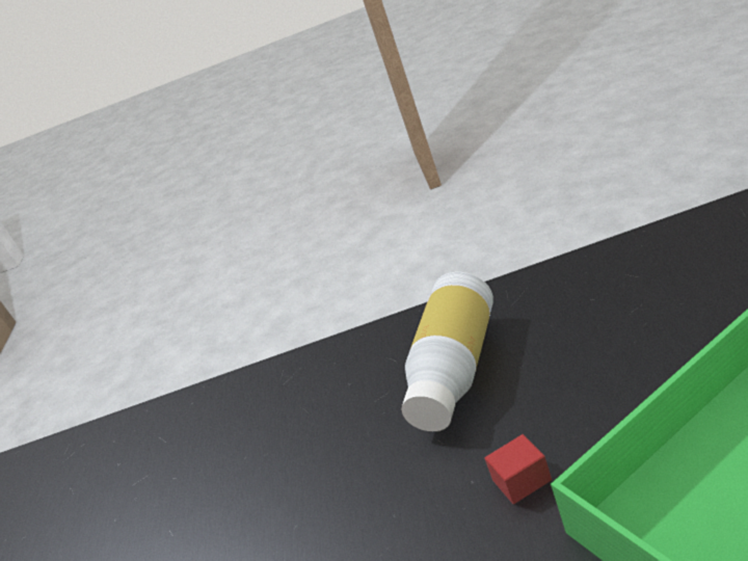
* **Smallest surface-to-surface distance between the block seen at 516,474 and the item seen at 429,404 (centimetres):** 4.1 cm
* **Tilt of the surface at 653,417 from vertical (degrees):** 0 deg
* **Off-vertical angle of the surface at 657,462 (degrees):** 90 deg
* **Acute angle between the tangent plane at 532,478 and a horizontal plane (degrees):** 90 deg
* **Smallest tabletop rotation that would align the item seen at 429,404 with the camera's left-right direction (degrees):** 73 deg
